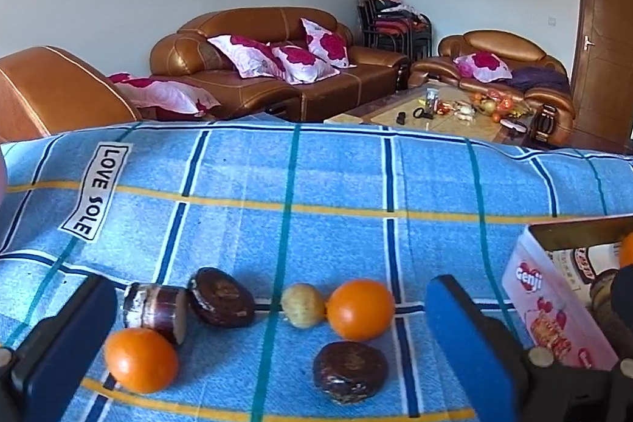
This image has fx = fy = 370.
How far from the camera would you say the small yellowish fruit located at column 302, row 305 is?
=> 7.7 in
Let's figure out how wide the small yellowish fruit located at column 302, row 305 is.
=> 1.0 in
